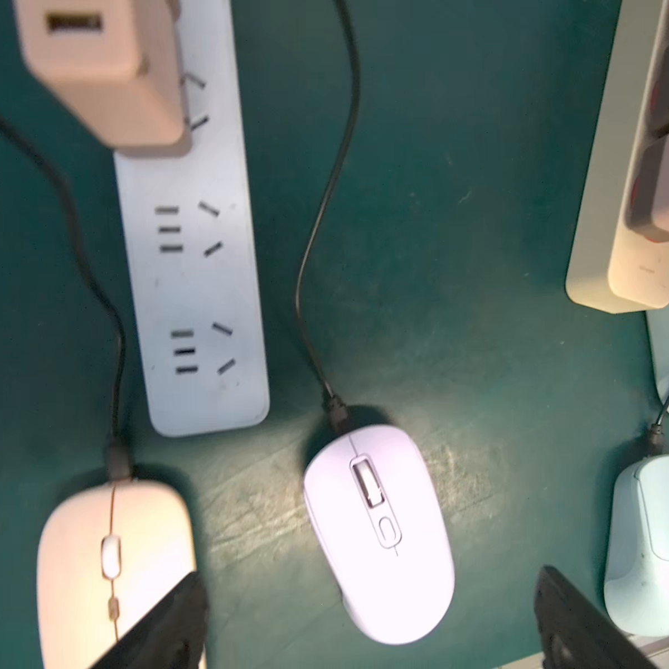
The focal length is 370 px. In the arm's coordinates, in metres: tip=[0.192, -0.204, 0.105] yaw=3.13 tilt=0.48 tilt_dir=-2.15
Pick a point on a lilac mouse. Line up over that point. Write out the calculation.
Lilac mouse: at (381, 533)
Going straight down, the gripper lands at: (326, 473)
Offset right in the picture: about 0.022 m
Offset up in the picture: about -0.024 m
Picture right, in the arm's axes = (cos(yaw), sin(yaw)) = (cos(3.13), sin(3.13)) = (-1.000, 0.012)
Picture up, in the arm's axes = (-sin(yaw), cos(yaw)) = (-0.012, -1.000)
Move = offset right * picture right + offset up * picture up = 0.022 * (-1.000, 0.012) + (-0.024) * (-0.012, -1.000) = (-0.022, 0.024) m
Goal = tip + move = (0.192, -0.204) + (-0.022, 0.024) = (0.170, -0.180) m
Length of the move = sqrt((-0.022)^2 + 0.024^2) = 0.033 m
Lined up to begin with (within 0.02 m)? 0.033 >= 0.02, so no
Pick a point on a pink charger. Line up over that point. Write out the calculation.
Pink charger: at (102, 63)
Going straight down, the gripper lands at: (326, 473)
Offset right in the picture: about -0.061 m
Offset up in the picture: about 0.119 m
Picture right, in the arm's axes = (cos(yaw), sin(yaw)) = (cos(3.13), sin(3.13)) = (-1.000, 0.012)
Picture up, in the arm's axes = (-sin(yaw), cos(yaw)) = (-0.012, -1.000)
Move = offset right * picture right + offset up * picture up = -0.061 * (-1.000, 0.012) + 0.119 * (-0.012, -1.000) = (0.060, -0.120) m
Goal = tip + move = (0.192, -0.204) + (0.060, -0.120) = (0.252, -0.324) m
Length of the move = sqrt(0.060^2 + (-0.120)^2) = 0.134 m
Lined up to begin with (within 0.02 m)? 0.134 >= 0.02, so no
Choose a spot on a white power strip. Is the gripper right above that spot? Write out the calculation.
White power strip: at (195, 290)
Going straight down, the gripper lands at: (326, 473)
Offset right in the picture: about -0.050 m
Offset up in the picture: about 0.073 m
Picture right, in the arm's axes = (cos(yaw), sin(yaw)) = (cos(3.13), sin(3.13)) = (-1.000, 0.012)
Picture up, in the arm's axes = (-sin(yaw), cos(yaw)) = (-0.012, -1.000)
Move = offset right * picture right + offset up * picture up = -0.050 * (-1.000, 0.012) + 0.073 * (-0.012, -1.000) = (0.049, -0.074) m
Goal = tip + move = (0.192, -0.204) + (0.049, -0.074) = (0.241, -0.278) m
Length of the move = sqrt(0.049^2 + (-0.074)^2) = 0.089 m
Lined up (within 0.02 m)? 0.089 >= 0.02, so no
